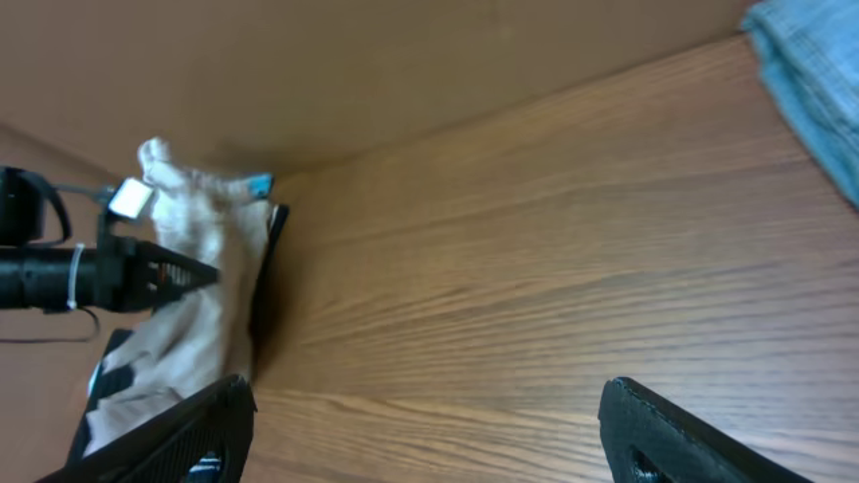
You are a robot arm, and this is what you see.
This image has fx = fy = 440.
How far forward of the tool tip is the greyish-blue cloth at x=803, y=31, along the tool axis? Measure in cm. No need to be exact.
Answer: 32 centimetres
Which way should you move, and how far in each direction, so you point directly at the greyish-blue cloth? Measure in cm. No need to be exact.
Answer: Right 30 centimetres / up 8 centimetres
